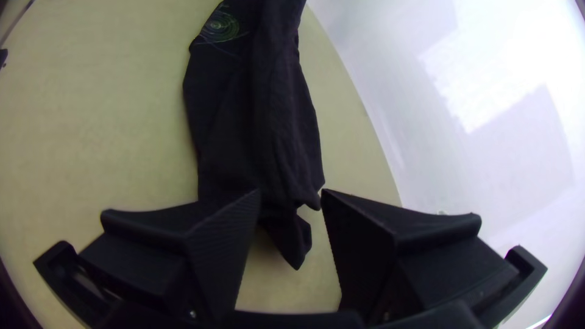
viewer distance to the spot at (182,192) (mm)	161
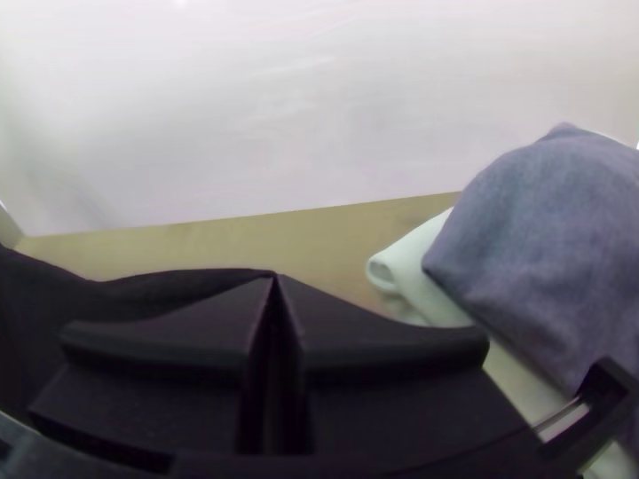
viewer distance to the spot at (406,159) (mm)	448
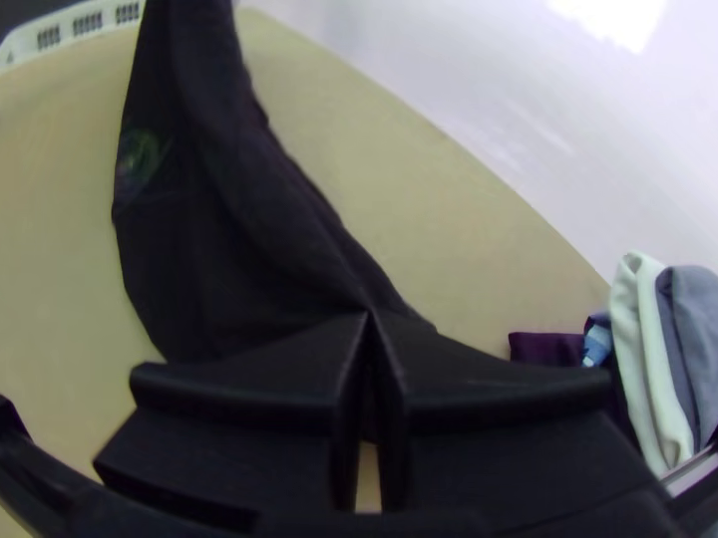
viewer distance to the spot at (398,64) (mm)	576
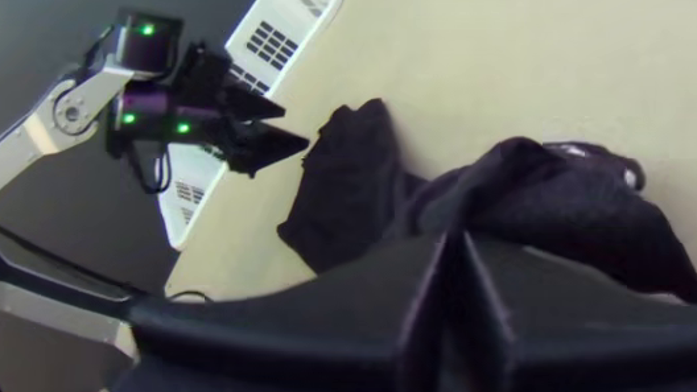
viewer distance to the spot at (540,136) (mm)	355
